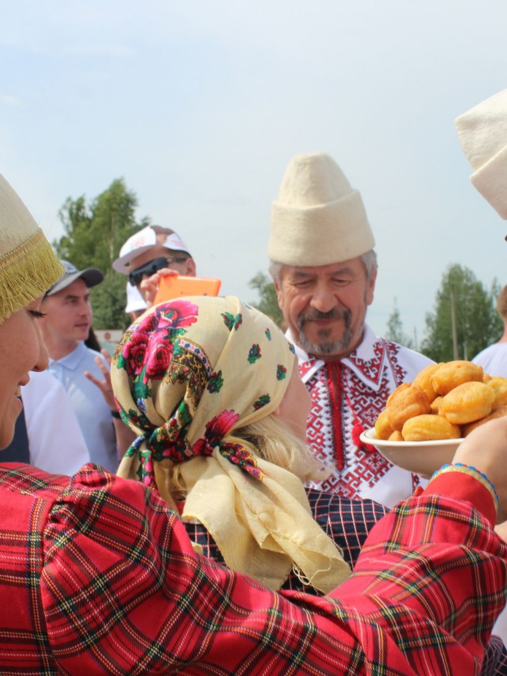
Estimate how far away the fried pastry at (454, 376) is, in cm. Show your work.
Edge pixels: (431, 384), (481, 367)
True size ≈ 15.7 cm
Size in the image = sqrt((481 - 431)^2 + (384 - 367)^2) = 53 px
Focal length ≈ 750 px
Depth = focal length * true size / size in the image = 750 * 15.7 / 53 = 222.2 cm
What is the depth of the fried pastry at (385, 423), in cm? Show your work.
Edge pixels: (383, 409), (386, 439)
True size ≈ 9.1 cm
Size in the image = sqrt((386 - 383)^2 + (439 - 409)^2) = 30 px
Depth = focal length * true size / size in the image = 750 * 9.1 / 30 = 227.5 cm
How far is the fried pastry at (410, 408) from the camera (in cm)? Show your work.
Edge pixels: (388, 419), (427, 395)
True size ≈ 13.6 cm
Size in the image = sqrt((427 - 388)^2 + (419 - 395)^2) = 46 px
Depth = focal length * true size / size in the image = 750 * 13.6 / 46 = 221.7 cm
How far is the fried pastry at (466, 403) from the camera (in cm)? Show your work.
Edge pixels: (440, 401), (494, 401)
True size ≈ 14.8 cm
Size in the image = 494 - 440 = 54 px
Depth = focal length * true size / size in the image = 750 * 14.8 / 54 = 205.6 cm
